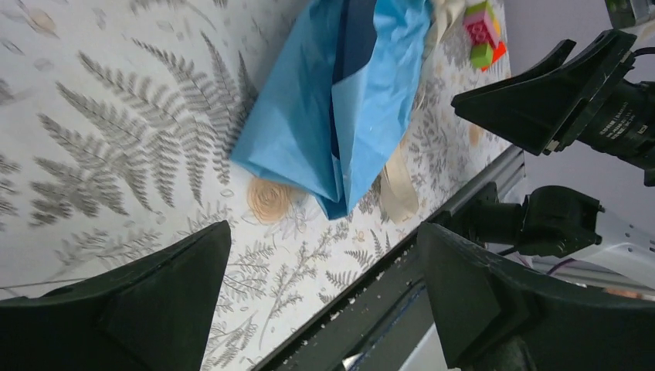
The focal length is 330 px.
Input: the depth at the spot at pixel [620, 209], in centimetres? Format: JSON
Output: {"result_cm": 65}
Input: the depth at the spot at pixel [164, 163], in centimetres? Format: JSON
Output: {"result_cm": 20}
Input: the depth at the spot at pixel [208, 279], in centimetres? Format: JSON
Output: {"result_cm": 12}
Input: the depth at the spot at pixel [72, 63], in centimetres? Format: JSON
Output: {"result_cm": 17}
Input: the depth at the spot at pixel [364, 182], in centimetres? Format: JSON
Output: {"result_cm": 25}
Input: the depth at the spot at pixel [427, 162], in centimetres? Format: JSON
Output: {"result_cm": 43}
